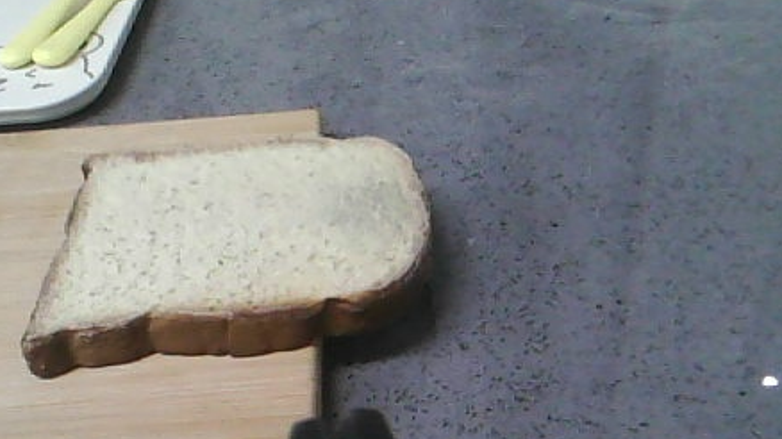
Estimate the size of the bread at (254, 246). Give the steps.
True span ≈ 13.6 cm
Edges: (51, 269), (429, 227)
Apparent span = √((429 − 51)² + (269 − 227)²) = 380 px
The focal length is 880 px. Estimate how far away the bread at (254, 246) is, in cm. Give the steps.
Depth = focal length × true span ÷ apparent span = 880 × 13.6 ÷ 380 = 31.5 cm
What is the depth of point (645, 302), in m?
0.318
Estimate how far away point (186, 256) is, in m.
0.314
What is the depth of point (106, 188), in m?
0.352
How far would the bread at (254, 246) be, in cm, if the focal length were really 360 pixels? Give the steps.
Depth = focal length × true span ÷ apparent span = 360 × 13.6 ÷ 380 = 12.9 cm
